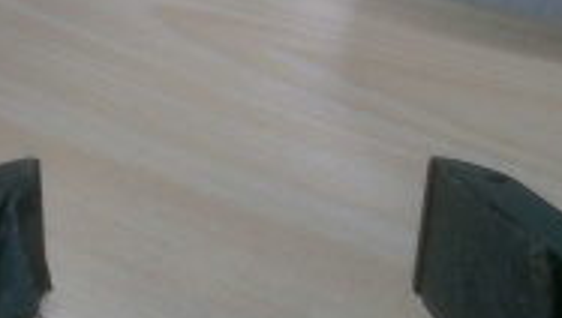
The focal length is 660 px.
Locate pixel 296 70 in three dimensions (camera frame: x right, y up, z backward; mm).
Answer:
(4, 26, -195)

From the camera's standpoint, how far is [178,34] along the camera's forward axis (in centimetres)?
20.4

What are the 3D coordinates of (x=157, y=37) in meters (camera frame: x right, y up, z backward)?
(-0.039, 0.038, -0.203)

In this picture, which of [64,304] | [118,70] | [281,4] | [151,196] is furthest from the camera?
[281,4]

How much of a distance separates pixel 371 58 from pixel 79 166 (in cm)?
9.1

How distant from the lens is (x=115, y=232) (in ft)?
0.50

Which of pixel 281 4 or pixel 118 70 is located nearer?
pixel 118 70

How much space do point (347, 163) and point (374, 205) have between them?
1.4cm

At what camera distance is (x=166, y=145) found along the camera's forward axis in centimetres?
17.3

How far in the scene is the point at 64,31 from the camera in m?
0.20

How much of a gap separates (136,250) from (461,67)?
10.8cm

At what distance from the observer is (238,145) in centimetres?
17.4

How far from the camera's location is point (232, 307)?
0.468 ft

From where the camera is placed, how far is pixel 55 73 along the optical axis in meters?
0.19

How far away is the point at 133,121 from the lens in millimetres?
179

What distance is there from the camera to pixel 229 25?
20.8 centimetres

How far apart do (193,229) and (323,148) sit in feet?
0.14

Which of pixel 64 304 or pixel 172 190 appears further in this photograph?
pixel 172 190

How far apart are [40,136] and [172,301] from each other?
0.211ft

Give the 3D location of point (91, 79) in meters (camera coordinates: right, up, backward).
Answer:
(-0.057, 0.024, -0.189)

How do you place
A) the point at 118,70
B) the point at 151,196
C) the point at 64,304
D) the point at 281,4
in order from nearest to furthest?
the point at 64,304 → the point at 151,196 → the point at 118,70 → the point at 281,4

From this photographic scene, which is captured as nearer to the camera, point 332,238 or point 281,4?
point 332,238
